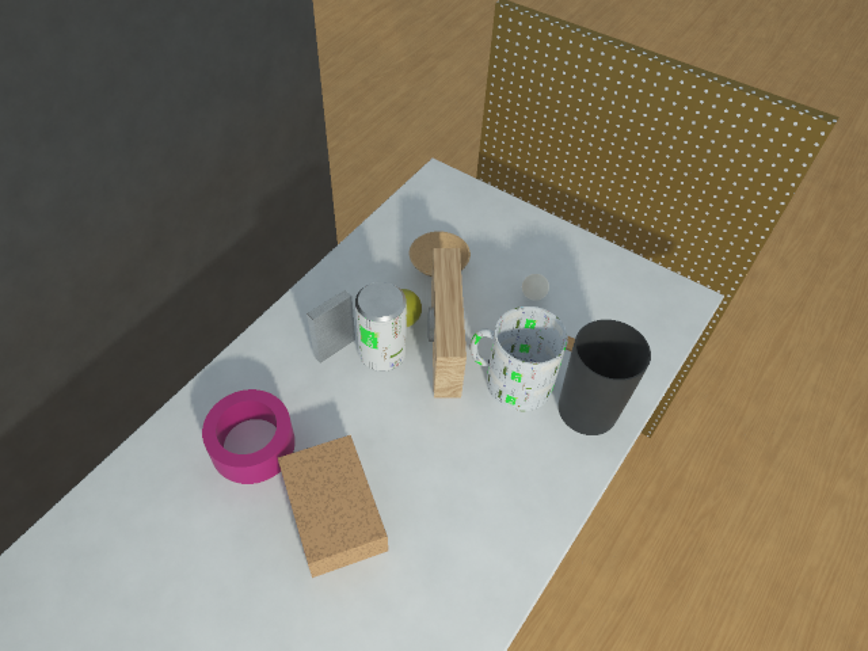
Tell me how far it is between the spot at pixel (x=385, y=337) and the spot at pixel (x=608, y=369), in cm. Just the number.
29.4
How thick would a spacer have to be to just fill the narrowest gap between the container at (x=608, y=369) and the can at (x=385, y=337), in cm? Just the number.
21.3
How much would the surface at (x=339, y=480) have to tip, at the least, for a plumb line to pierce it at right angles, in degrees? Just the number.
0
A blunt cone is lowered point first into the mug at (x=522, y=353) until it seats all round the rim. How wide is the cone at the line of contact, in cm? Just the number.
8.6
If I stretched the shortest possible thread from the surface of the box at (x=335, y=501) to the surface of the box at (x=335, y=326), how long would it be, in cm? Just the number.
14.6
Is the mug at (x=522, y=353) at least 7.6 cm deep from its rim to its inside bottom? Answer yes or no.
yes
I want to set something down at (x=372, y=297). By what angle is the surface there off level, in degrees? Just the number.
0
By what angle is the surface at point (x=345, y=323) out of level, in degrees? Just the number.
90
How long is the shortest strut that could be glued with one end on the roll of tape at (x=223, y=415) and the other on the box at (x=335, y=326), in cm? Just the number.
9.6
